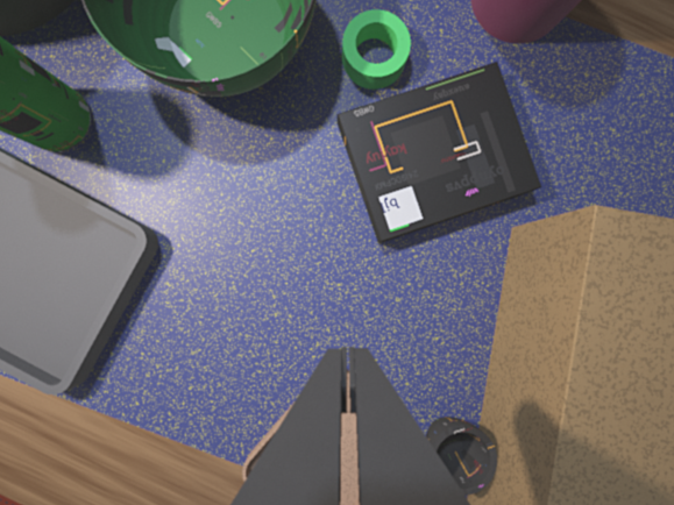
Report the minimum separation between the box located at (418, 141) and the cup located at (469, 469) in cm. 14
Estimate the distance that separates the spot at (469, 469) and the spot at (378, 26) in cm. 34
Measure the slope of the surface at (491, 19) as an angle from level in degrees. 86
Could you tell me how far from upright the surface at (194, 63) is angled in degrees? 90
